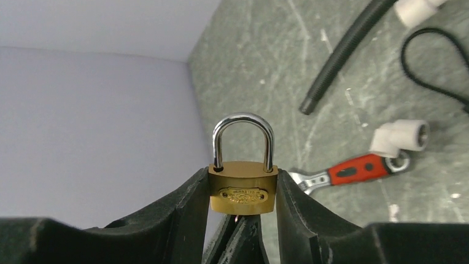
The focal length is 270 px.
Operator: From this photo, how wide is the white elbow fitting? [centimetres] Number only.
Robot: 4.4
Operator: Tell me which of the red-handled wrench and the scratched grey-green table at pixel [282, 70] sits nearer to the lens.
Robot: red-handled wrench
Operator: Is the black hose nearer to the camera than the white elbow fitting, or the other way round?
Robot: white elbow fitting
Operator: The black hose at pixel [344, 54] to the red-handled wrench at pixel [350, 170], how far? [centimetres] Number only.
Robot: 17.5
